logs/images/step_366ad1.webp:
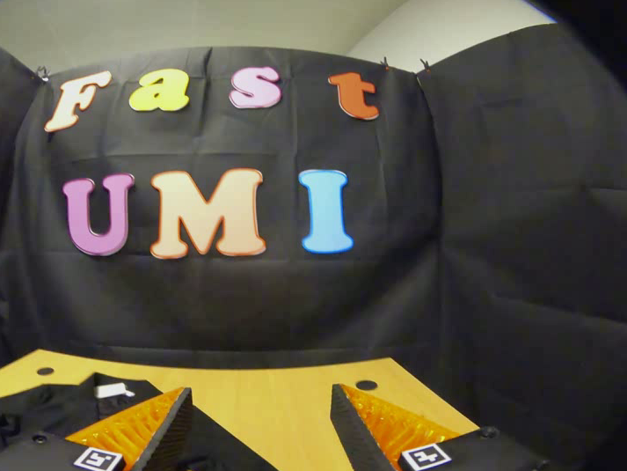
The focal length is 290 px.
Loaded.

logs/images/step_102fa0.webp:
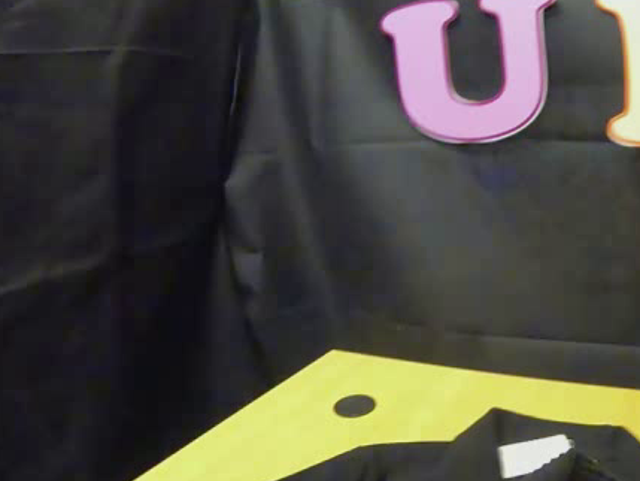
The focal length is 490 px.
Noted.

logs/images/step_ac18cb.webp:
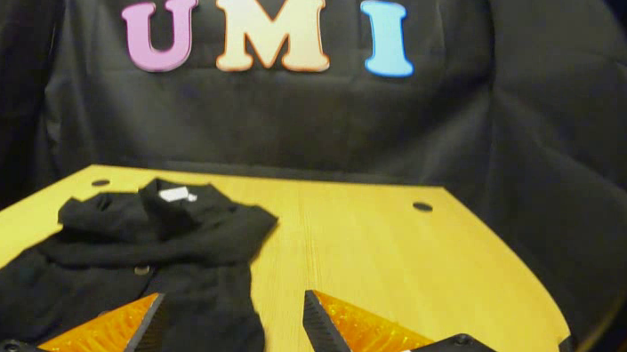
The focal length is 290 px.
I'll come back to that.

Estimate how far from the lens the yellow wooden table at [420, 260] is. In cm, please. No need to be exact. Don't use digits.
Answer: forty-four centimetres
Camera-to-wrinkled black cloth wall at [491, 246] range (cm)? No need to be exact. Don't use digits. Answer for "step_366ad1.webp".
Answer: eighty-three centimetres
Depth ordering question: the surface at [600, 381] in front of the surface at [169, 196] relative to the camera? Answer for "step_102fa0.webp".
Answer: yes
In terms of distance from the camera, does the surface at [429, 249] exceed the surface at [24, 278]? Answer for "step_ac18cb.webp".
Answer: yes
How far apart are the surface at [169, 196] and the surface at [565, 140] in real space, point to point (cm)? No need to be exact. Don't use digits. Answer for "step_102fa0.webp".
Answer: sixty-five centimetres
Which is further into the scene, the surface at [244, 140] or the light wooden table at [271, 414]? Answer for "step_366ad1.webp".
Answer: the surface at [244, 140]
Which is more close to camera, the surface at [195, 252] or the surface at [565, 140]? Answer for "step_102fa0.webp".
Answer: the surface at [565, 140]
